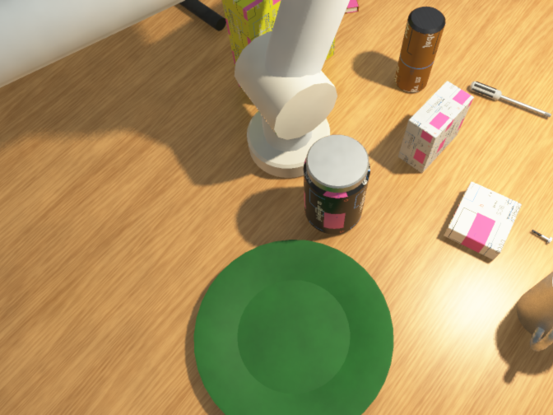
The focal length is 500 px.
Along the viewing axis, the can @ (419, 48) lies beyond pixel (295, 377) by 9.9 centimetres.
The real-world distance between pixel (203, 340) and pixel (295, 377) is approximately 12.4 centimetres.
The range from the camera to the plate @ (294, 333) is 64.8 centimetres.
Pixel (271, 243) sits 69.1 centimetres from the camera.
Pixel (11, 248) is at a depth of 73.2 centimetres.
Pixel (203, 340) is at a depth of 63.9 centimetres.
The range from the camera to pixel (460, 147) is 76.1 centimetres.
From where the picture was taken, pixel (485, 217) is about 67.6 centimetres away.
